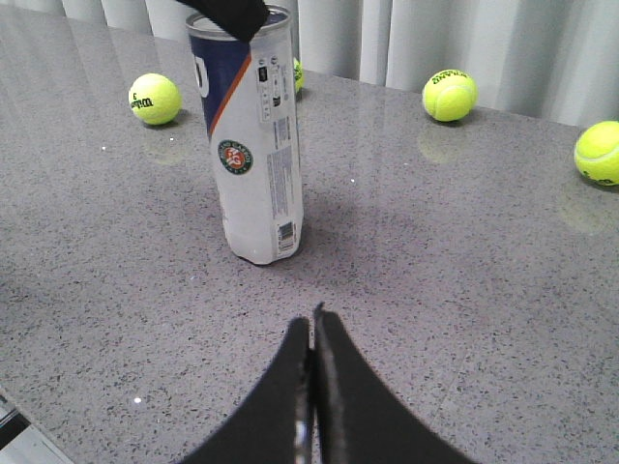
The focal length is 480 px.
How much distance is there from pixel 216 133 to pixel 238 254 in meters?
0.129

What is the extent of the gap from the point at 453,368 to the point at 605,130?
1.059 feet

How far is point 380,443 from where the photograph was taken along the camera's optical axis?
0.212ft

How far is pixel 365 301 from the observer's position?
39.8 centimetres

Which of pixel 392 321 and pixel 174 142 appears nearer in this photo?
pixel 392 321

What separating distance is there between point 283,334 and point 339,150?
0.957 ft

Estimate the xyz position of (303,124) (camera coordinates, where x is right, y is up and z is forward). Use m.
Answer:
(-0.004, 0.133, 0.657)

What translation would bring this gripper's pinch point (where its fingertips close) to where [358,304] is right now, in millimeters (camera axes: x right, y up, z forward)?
(40, -38, 278)

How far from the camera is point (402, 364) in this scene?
348 mm

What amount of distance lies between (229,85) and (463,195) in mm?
296

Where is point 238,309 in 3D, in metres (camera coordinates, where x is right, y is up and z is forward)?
(-0.056, -0.074, 0.395)

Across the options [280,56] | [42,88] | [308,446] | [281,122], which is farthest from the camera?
[42,88]

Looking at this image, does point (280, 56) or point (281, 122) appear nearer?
point (280, 56)

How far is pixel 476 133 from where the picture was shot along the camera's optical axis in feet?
2.024

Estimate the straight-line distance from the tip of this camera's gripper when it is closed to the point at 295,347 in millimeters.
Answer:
23

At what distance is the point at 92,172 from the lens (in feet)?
1.890

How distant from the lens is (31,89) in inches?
30.99

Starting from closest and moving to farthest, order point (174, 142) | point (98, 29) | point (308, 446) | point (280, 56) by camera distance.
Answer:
1. point (308, 446)
2. point (280, 56)
3. point (174, 142)
4. point (98, 29)

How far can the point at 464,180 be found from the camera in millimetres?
534

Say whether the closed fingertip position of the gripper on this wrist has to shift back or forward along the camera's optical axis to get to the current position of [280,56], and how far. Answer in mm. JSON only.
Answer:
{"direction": "forward", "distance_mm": 202}

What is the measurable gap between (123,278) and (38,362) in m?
0.094

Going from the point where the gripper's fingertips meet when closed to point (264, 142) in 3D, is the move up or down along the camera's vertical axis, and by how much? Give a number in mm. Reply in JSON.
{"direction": "up", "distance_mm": 90}

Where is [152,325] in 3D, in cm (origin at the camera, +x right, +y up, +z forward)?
(-12.4, -8.4, 38.5)

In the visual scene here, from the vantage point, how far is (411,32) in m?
0.678

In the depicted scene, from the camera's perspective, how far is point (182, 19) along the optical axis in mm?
933

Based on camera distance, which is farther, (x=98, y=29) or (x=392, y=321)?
(x=98, y=29)

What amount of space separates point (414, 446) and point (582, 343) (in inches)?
13.98
